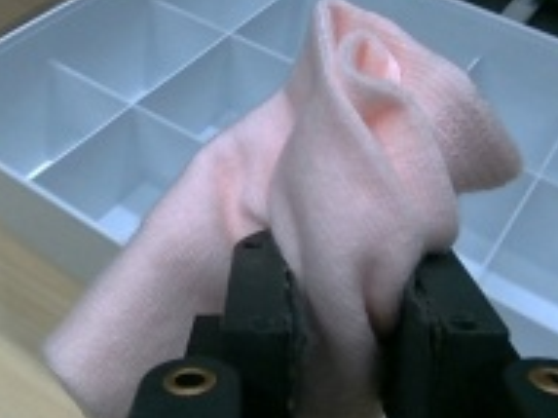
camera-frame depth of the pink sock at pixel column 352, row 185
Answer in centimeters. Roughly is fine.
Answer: about 9cm
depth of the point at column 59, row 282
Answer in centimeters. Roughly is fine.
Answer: about 31cm
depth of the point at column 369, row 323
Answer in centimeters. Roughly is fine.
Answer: about 9cm
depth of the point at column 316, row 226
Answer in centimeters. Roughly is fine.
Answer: about 9cm
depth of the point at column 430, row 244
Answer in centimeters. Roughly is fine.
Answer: about 9cm
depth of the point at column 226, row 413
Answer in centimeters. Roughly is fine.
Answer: about 6cm
